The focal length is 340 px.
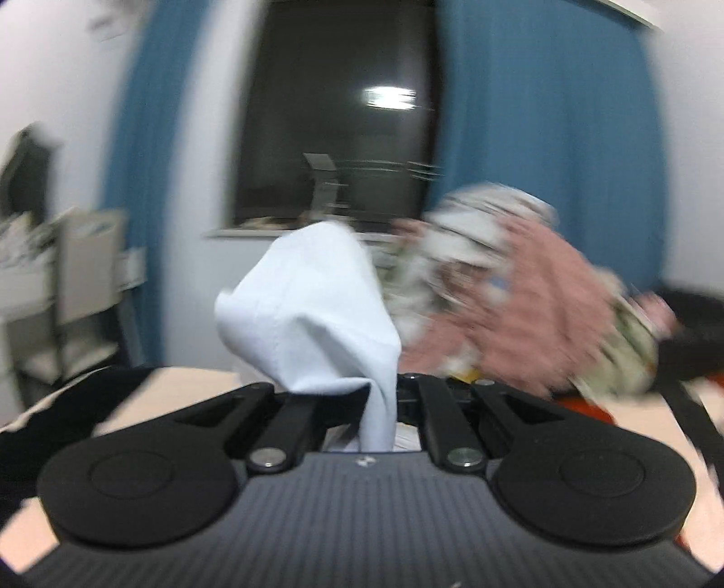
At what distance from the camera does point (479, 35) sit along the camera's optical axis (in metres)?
1.231

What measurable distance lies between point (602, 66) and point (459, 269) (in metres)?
1.537

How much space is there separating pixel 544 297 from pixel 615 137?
1.193 meters

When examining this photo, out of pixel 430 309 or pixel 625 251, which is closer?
pixel 430 309

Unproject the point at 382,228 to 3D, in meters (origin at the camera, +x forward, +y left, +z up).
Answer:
(1.517, -0.066, 0.241)

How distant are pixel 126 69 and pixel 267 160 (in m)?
1.105

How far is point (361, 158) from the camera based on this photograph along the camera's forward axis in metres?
1.520

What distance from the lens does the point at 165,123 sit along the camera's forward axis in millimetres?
1315

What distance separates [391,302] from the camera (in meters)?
1.061

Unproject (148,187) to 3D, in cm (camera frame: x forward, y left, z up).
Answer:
(135.0, 107.7, 45.9)

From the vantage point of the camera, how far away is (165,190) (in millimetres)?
1364

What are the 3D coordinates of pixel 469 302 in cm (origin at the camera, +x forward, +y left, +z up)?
(94.9, -29.3, -6.1)

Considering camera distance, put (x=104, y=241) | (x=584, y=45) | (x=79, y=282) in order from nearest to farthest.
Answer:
(x=79, y=282) < (x=104, y=241) < (x=584, y=45)

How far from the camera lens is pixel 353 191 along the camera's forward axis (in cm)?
152.8

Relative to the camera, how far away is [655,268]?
1.335 metres

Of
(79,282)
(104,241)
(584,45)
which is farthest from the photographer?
(584,45)

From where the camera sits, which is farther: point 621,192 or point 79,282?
point 621,192

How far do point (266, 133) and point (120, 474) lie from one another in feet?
5.649

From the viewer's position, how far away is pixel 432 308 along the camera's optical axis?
38.97 inches

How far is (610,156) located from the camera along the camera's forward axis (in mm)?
1276

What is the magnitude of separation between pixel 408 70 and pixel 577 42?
3.224 feet

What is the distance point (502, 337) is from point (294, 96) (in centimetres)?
145.7

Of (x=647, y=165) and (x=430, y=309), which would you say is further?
(x=647, y=165)
